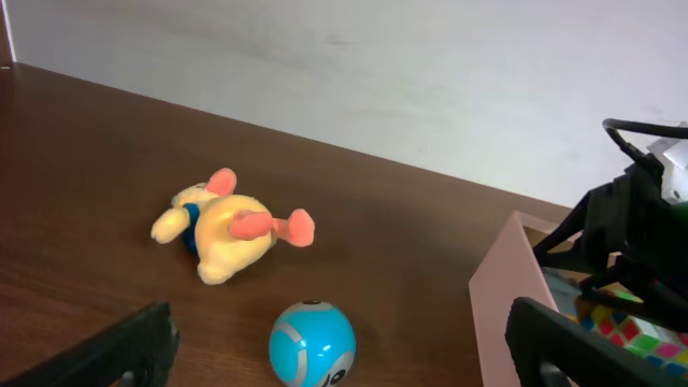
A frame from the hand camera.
Which of the blue ball or the yellow plush toy would a wiper moving upward from the image's bottom border reach sooner?
=> the blue ball
Should a centred tool travel away from or towards the right side of the frame to grab the yellow plush toy?
=> away from
Would the yellow plush toy be right of centre in a horizontally flipped copy of this image?
=> yes
Suppose the image is a map with north at the bottom. Is the yellow plush toy north of the blue ball?
=> no
